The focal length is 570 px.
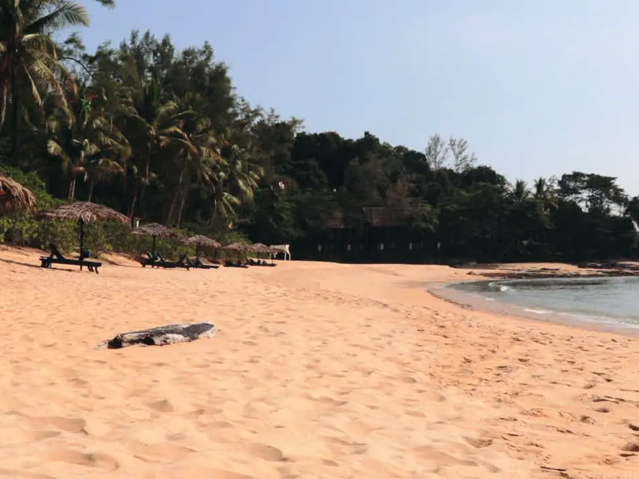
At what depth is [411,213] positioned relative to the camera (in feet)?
167

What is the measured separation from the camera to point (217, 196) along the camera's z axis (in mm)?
39363

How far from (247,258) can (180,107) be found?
10705 millimetres

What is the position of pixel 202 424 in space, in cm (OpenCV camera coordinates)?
(-72, 113, 344)

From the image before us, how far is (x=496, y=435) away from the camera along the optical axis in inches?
142

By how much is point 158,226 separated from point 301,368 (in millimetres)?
19921

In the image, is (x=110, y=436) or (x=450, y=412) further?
(x=450, y=412)

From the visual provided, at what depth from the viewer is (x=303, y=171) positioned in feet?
191

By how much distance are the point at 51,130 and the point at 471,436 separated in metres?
27.5

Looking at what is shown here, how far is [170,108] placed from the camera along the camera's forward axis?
103 ft

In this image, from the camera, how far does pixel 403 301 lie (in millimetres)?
16587

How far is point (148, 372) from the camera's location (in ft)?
15.3

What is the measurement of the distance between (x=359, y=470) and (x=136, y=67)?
40167 mm

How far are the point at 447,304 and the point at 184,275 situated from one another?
350 inches

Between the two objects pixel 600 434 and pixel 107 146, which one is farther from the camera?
pixel 107 146

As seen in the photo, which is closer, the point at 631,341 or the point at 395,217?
the point at 631,341

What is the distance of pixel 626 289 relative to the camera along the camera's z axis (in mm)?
27418

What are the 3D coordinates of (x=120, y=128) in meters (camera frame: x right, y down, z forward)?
(-10.99, -6.14, 31.02)

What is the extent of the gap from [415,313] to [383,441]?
8043mm

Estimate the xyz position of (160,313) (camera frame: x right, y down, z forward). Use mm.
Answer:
(-2327, 1083, 8223)

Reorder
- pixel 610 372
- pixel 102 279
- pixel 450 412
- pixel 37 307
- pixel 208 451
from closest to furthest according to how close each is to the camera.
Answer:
pixel 208 451, pixel 450 412, pixel 610 372, pixel 37 307, pixel 102 279

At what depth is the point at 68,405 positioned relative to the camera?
11.9ft

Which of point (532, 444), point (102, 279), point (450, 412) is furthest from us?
point (102, 279)
